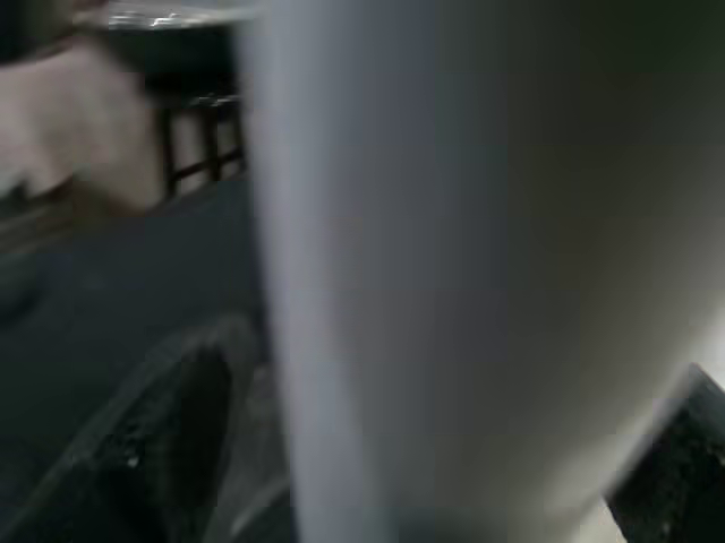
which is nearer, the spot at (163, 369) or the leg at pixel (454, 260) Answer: the leg at pixel (454, 260)
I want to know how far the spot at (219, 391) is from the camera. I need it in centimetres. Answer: ~8.0 centimetres
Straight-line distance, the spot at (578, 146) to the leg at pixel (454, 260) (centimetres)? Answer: ~1.6 centimetres
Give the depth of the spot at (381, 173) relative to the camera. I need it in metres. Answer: ~0.048 metres
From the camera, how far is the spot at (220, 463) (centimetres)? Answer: ~8.1 centimetres
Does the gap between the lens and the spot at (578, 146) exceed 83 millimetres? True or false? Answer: false
